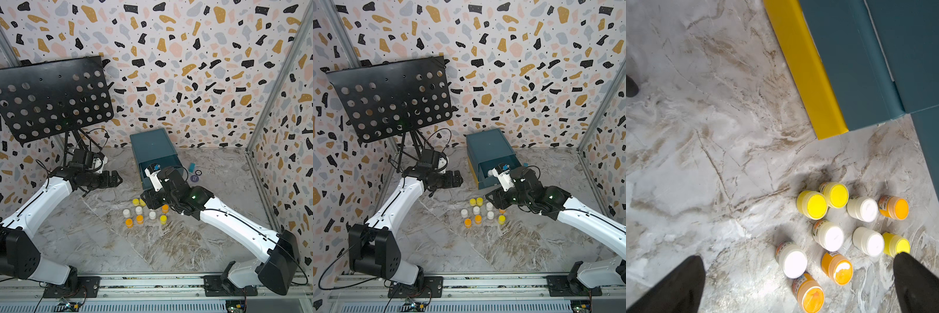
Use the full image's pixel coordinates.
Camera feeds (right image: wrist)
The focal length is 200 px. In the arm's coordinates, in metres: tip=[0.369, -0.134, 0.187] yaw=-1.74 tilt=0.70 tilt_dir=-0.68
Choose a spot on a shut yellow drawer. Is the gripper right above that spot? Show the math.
Shut yellow drawer: pixel (803, 60)
Going straight down, the gripper lands at: (747, 211)
Offset right in the picture ≈ 0.055 m
Offset up in the picture ≈ 0.175 m
Picture right, in the arm's axes = (cos(yaw), sin(yaw)) = (cos(-1.74), sin(-1.74)) = (-0.168, -0.986)
Picture up, in the arm's axes = (-sin(yaw), cos(yaw)) = (0.986, -0.168)
Move = offset right · picture right + offset up · picture up = 0.055 · (-0.168, -0.986) + 0.175 · (0.986, -0.168) = (0.163, -0.084) m
New position = tip + move = (0.369, -0.134) + (0.163, -0.084) = (0.532, -0.218) m
Distance to move = √(0.163² + (-0.084)²) = 0.183 m
Lined up (within 0.02 m)? 0.183 ≥ 0.02, so no
